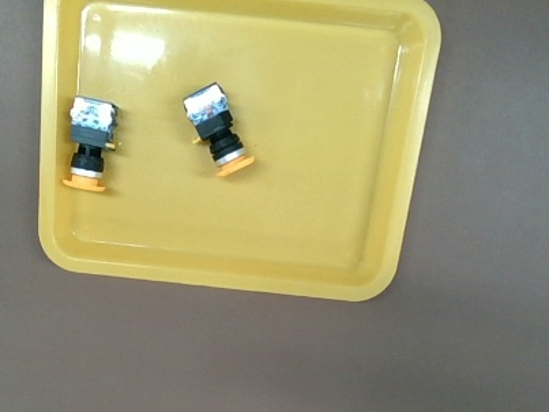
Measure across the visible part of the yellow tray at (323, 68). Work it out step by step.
True size ≈ 33.5 cm
Opposite edges: (42, 111), (419, 151)
Size in pixels = √((419 − 42)² + (151 − 111)²) = 379 px
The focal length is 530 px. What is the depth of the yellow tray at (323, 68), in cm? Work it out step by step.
Distance from the camera = focal length × true size ÷ size in pixels = 530 × 33.5 ÷ 379 = 46.8 cm
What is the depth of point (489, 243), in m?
0.505
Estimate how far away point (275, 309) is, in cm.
52.8
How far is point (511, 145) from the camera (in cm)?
48.1
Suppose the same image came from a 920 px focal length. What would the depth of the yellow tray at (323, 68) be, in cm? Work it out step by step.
Distance from the camera = focal length × true size ÷ size in pixels = 920 × 33.5 ÷ 379 = 81.3 cm
